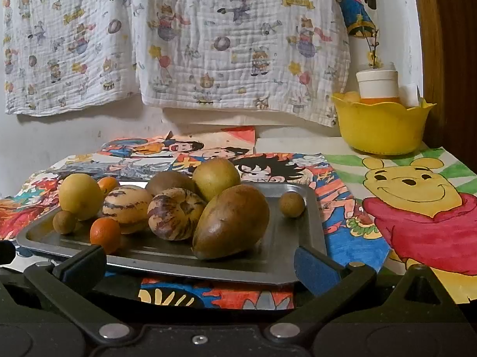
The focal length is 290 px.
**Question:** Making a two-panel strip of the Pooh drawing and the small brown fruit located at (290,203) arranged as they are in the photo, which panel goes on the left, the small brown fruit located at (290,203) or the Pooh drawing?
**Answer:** the small brown fruit

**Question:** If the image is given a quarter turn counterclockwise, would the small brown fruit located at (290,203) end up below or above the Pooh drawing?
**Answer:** below

